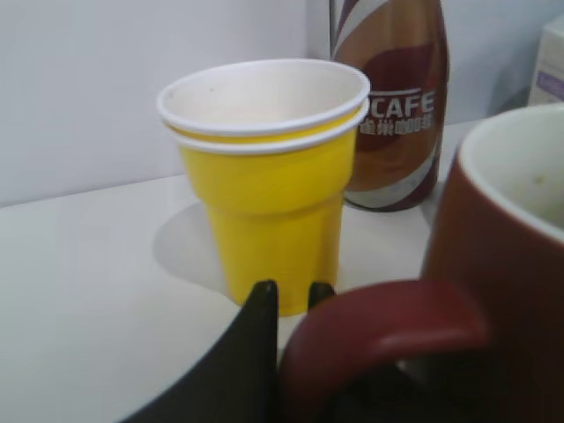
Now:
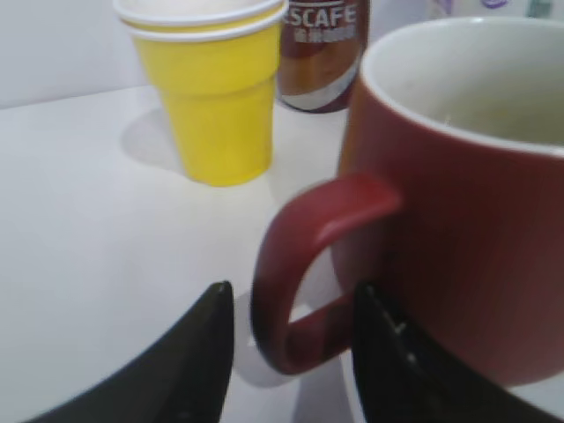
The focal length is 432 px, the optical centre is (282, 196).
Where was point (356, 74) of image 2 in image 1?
[432, 168]
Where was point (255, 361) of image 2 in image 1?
out of view
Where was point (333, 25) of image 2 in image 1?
[408, 115]
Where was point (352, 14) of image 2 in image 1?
[430, 103]
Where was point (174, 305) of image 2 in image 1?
out of view
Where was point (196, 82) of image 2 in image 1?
[253, 198]
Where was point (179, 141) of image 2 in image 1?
[225, 259]
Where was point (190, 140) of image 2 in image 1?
[240, 261]
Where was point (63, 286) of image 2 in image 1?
out of view
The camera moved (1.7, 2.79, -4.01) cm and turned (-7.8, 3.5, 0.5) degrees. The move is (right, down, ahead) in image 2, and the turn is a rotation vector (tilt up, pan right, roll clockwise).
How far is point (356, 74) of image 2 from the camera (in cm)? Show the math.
Same point in image 1: (432, 168)
Lens distortion: small
With the camera's turn undone = (432, 168) rotated by (7.8, -3.5, -0.5) degrees = (405, 108)
Parallax in x = 405 - 356 = 49 px
Pixels from centre = 405 - 282 = 123 px
Depth = (focal length * move right - pixels from centre * move ahead) / parallax = (432 * 1.7 - 123 * (-4.01)) / 49 = (734.4 - (-493.23)) / 49 = 1227.63 / 49 = 25.1 cm
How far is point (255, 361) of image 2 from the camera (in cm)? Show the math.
Same point in image 1: out of view, so can't triangulate
Depth by eye ~ 13.9 cm
